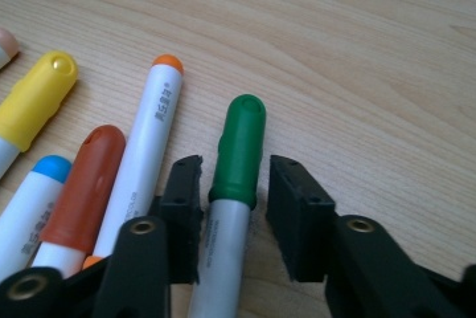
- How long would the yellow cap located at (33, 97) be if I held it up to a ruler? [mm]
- I'd guess 44 mm.
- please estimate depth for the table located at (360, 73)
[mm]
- That's 141 mm.
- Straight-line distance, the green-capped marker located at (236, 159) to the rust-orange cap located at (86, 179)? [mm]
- roughly 53 mm
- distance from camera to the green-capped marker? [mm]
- The depth is 100 mm.
